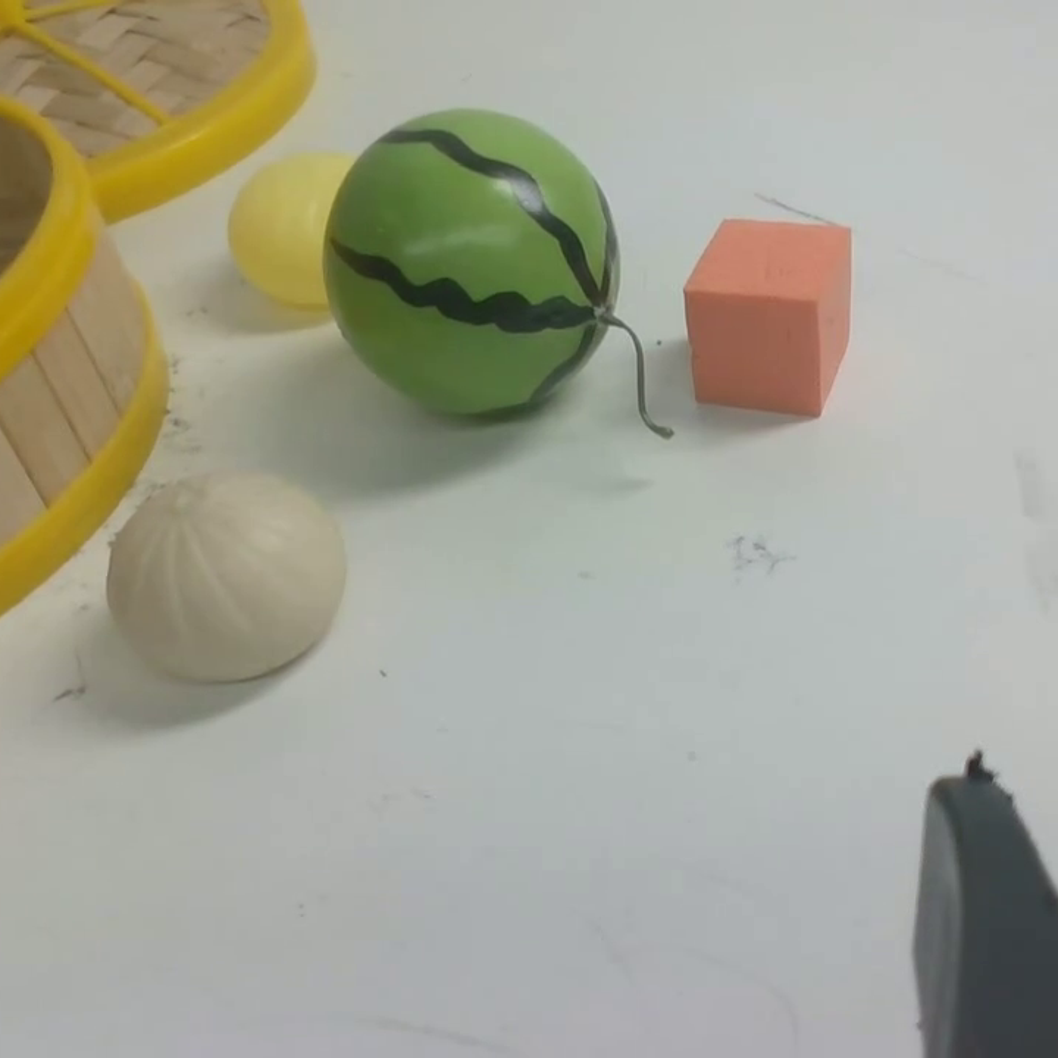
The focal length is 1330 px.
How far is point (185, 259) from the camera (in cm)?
45.2
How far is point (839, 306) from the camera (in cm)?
34.5
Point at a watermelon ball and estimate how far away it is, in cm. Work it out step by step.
Position in the image: (470, 237)
Opposite edges: (431, 115), (510, 410)
Span in the image = √((510 - 431)² + (410 - 115)²) = 305 px
True span ≈ 7.5 cm
Depth = focal length · true span / span in the image = 1330 · 7.5 / 305 = 32.7 cm
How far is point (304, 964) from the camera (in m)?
0.259
